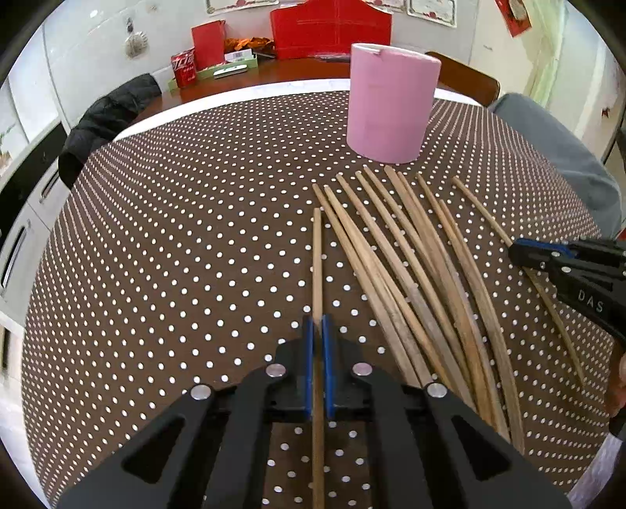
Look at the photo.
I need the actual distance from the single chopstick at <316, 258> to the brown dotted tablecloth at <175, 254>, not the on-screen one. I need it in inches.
4.2in
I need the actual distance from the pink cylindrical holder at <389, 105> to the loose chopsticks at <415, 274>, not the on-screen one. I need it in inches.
5.4in
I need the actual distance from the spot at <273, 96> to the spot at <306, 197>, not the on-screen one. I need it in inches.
10.8in
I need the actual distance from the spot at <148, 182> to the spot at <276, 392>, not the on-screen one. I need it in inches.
10.3in
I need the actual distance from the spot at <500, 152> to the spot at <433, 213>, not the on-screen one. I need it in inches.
9.1in
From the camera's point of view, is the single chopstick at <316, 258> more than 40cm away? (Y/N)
N
